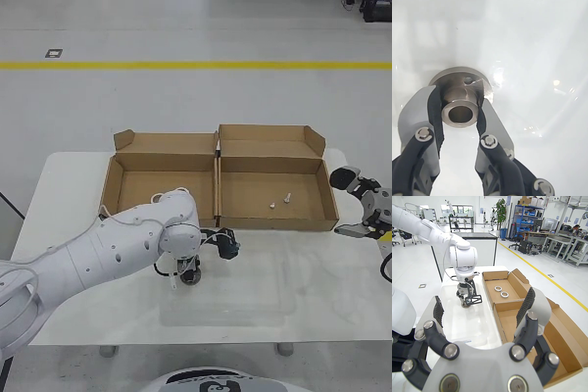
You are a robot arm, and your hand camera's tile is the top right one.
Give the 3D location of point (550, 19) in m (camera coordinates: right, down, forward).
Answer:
(0.037, -0.049, 0.108)

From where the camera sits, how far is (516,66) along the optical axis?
12.4 cm

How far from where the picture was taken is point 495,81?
128 millimetres

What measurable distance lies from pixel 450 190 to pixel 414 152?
8.40 inches

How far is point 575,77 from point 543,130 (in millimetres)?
66

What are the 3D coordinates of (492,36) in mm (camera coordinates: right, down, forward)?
(2, -40, 106)

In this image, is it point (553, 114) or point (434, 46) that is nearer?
point (434, 46)

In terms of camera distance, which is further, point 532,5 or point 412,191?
point 532,5

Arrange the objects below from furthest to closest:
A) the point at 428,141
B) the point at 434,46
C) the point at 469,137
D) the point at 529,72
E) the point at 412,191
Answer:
the point at 469,137 > the point at 529,72 > the point at 434,46 > the point at 428,141 > the point at 412,191

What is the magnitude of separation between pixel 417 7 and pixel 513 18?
5.8 cm

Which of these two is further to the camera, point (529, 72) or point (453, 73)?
point (529, 72)

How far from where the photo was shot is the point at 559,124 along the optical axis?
0.589 feet

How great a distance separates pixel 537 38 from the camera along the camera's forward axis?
114 millimetres

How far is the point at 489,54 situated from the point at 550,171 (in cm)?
21.3

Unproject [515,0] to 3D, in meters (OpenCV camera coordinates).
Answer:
(0.015, -0.057, 0.096)

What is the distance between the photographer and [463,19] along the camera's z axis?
0.10 meters

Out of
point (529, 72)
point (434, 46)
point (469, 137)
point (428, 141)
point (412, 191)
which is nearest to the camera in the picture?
point (412, 191)

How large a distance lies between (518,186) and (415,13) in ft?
0.35

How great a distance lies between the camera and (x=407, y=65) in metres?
0.10

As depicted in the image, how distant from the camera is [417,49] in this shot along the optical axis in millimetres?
99

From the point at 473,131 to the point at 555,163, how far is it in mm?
141

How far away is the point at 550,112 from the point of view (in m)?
0.16

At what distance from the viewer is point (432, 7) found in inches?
3.41
